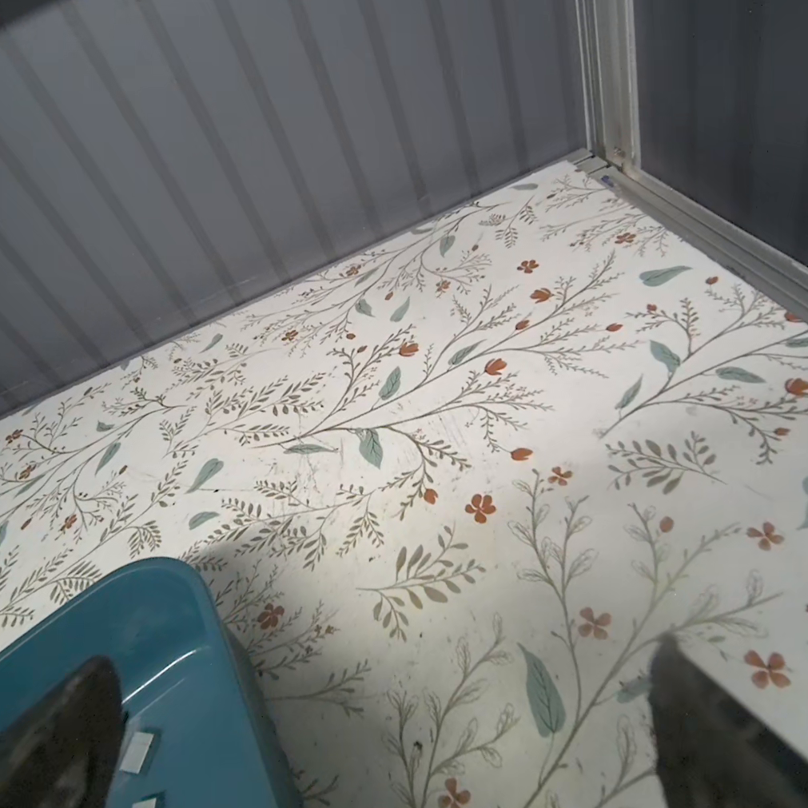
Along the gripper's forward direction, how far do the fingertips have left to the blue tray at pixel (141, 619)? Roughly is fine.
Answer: around 13 centimeters
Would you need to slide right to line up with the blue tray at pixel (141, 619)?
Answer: no
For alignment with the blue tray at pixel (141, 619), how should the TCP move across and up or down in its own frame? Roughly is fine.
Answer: left: 12 centimeters, down: 14 centimeters
